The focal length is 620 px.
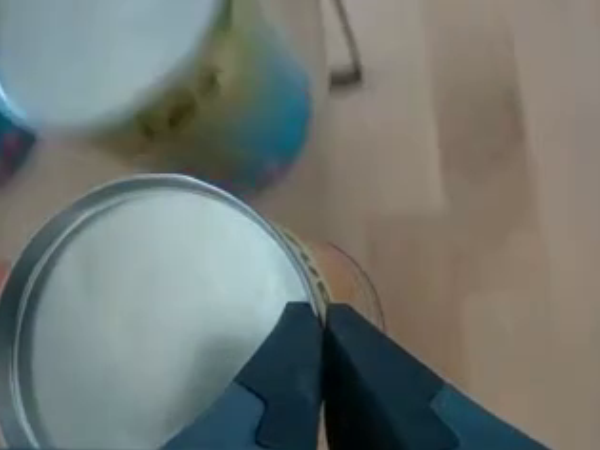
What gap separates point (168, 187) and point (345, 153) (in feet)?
0.855

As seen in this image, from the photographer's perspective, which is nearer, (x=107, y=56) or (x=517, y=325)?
(x=107, y=56)

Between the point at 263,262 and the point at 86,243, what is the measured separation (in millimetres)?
39

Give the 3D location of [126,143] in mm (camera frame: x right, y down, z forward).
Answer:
(-44, -20, 152)

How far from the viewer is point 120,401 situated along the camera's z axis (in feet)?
0.403

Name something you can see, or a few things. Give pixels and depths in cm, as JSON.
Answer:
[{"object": "orange-labelled can", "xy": [145, 323], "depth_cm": 12.4}]

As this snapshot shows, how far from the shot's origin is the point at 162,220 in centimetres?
12.7

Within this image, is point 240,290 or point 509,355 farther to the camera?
point 509,355

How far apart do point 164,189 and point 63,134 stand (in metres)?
0.036

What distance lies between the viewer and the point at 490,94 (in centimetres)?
36.6

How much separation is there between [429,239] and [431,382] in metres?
0.291

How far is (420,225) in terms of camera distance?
36.3 cm

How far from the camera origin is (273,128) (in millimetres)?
194

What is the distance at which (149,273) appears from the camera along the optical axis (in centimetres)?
12.6

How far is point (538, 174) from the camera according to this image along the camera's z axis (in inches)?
13.89

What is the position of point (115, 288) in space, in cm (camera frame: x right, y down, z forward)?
(-3.9, 1.3, 12.7)

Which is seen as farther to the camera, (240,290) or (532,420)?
(532,420)

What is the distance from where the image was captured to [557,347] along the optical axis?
336 mm
